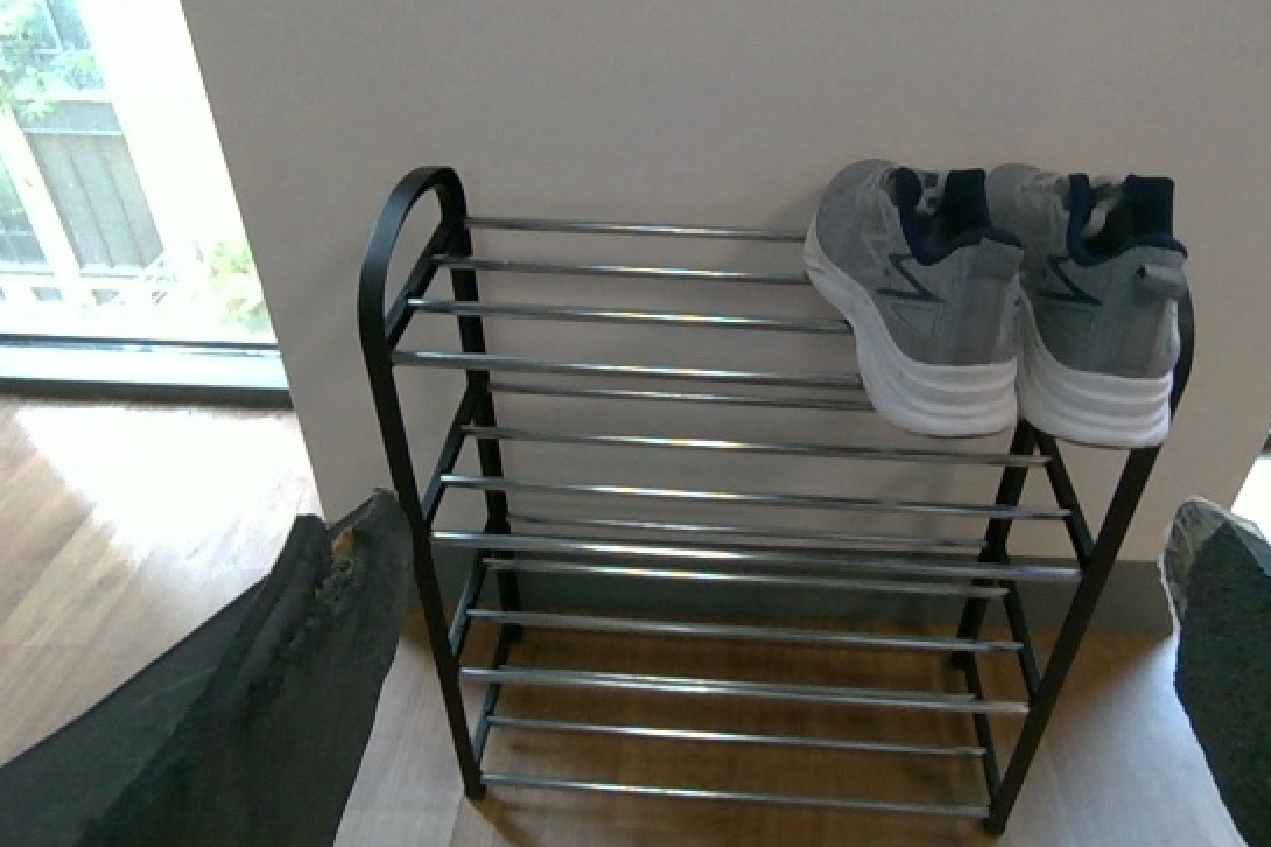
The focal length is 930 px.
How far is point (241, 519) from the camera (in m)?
1.065
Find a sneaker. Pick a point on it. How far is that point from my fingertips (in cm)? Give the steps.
Where the fingertips would meet: at (778, 522), depth ≈ 10.2 cm
Sneaker: at (922, 281), depth ≈ 48.3 cm
Forward = object depth − fingertip depth = 48.3 − 10.2 = 38.1 cm
Right of the fingertips ≈ 10.8 cm
Down from the fingertips ≈ -4.5 cm
Straight-line distance = √(forward² + right² + down²) = √(38.1² + 10.8² + (-4.5)²) = 39.9 cm
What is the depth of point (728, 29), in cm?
60.8
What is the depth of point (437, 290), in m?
0.703
